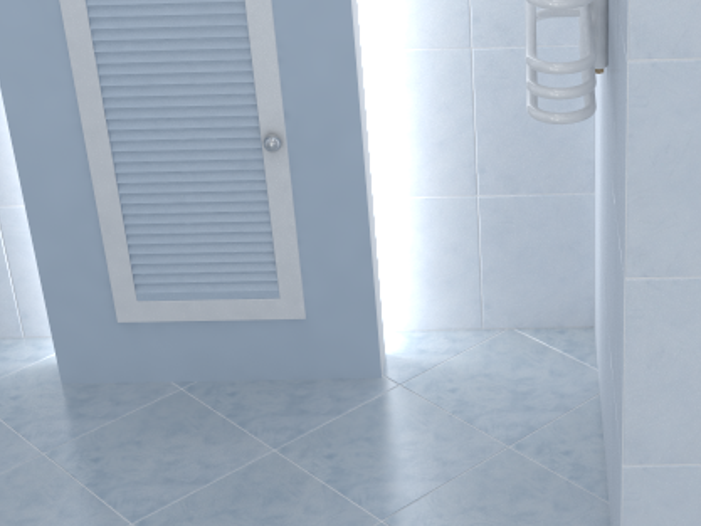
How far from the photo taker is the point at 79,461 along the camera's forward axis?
3029mm

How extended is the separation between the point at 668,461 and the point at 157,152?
1.26 m

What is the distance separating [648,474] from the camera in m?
2.30

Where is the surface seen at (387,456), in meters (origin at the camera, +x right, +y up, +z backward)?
(0.07, -0.38, -2.95)

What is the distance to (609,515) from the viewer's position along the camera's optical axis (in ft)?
8.94

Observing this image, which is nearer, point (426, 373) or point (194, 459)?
point (194, 459)

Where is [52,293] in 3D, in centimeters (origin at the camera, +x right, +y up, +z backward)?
(-62, -7, -319)

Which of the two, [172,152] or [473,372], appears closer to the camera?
[172,152]

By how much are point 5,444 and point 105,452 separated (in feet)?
0.71

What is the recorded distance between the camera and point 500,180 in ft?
10.4

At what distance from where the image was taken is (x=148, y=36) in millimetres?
2896

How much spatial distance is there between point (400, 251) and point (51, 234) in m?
0.74

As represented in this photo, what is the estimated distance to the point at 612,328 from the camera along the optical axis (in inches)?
98.2

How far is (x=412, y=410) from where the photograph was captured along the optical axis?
309cm

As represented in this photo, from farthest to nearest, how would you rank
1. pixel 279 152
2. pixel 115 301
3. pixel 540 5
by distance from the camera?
pixel 115 301
pixel 279 152
pixel 540 5

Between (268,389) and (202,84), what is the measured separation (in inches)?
26.9

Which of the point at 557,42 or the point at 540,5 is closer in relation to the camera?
the point at 540,5

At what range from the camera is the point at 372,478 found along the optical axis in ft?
9.49

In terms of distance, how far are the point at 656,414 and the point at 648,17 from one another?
630 mm

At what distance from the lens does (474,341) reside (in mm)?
3316

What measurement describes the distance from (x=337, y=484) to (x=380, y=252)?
24.4 inches

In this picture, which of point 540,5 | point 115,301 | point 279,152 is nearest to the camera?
point 540,5

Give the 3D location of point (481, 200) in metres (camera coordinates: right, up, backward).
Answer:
(0.28, 0.13, -3.21)
